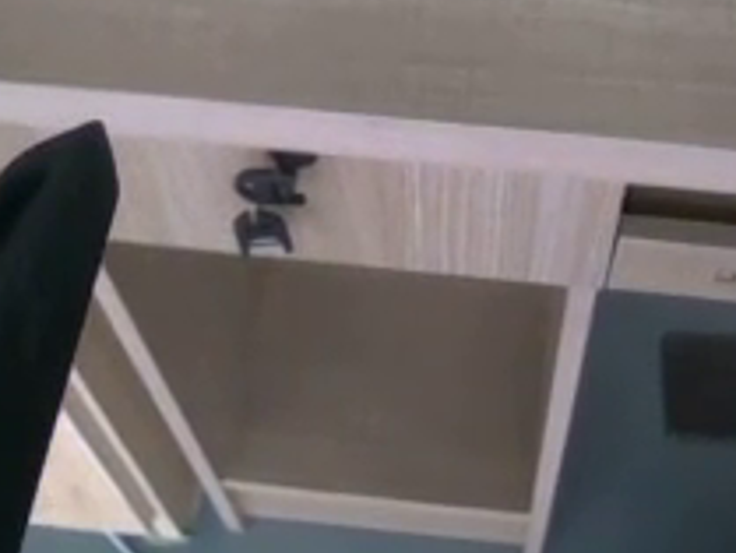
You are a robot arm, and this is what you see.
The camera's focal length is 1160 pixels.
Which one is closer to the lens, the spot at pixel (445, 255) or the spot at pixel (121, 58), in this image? Closer: the spot at pixel (121, 58)
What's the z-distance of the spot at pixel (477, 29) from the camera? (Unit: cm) Estimated at 46.0 cm.
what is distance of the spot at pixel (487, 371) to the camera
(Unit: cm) 101.1 cm from the camera.
